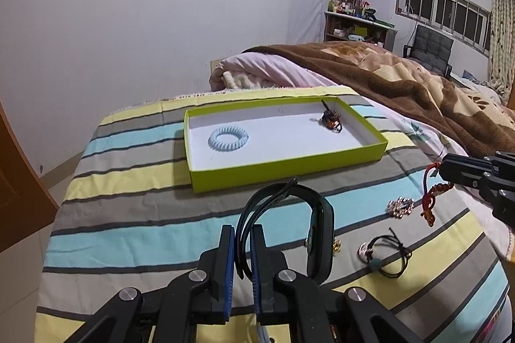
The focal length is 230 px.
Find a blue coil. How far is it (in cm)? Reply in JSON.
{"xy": [238, 132], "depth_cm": 33.4}
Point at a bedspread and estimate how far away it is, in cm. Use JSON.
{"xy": [130, 223], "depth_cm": 22.1}
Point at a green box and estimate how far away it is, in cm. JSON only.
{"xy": [245, 173], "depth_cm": 24.8}
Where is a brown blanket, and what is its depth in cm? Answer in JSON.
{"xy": [388, 77], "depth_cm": 64.7}
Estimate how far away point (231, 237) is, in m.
0.108
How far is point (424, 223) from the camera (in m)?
0.214
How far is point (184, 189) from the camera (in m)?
0.259
